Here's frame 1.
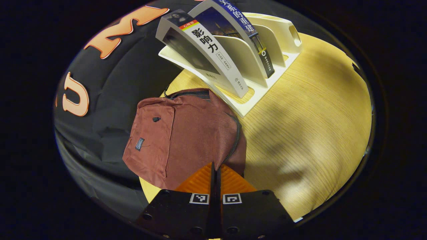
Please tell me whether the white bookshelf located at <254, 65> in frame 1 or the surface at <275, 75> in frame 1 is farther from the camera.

the surface at <275, 75> in frame 1

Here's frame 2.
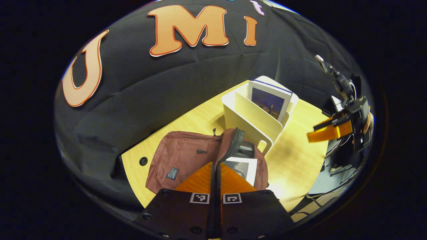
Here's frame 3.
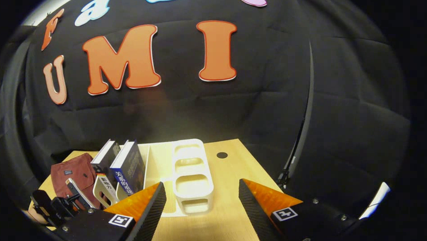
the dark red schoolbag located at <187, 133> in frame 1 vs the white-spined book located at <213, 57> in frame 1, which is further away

the dark red schoolbag

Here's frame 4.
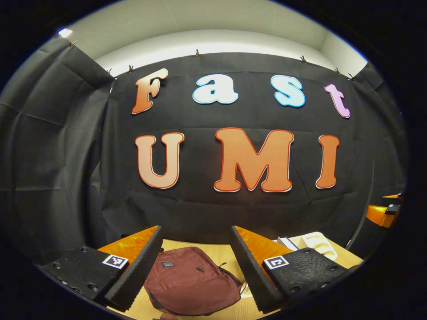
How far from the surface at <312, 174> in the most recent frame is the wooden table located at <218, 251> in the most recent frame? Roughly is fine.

approx. 650 mm

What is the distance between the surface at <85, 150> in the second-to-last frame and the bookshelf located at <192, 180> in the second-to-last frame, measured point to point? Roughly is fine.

approx. 725 mm

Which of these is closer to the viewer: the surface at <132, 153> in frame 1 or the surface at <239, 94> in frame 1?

the surface at <239, 94> in frame 1

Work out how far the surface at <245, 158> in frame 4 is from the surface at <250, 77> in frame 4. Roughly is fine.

approx. 465 mm

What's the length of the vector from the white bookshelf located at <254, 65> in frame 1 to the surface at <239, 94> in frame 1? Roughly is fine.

approx. 83 mm

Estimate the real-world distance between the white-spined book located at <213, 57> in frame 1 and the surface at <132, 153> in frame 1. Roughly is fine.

approx. 376 mm

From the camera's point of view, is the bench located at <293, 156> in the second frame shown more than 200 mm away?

yes

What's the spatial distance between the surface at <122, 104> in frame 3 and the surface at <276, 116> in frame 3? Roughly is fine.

approx. 773 mm

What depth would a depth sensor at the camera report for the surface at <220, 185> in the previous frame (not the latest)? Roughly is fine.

approx. 489 mm

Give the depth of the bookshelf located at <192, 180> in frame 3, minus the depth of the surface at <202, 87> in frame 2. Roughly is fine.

-164 mm

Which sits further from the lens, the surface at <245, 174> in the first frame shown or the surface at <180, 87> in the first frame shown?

the surface at <180, 87> in the first frame shown

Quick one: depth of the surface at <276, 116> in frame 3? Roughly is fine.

approx. 743 mm

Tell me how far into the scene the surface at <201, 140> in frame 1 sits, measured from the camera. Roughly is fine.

approx. 186 mm

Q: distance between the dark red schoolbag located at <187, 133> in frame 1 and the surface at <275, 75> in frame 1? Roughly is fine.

approx. 244 mm

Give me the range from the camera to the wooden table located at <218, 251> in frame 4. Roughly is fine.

approx. 599 mm

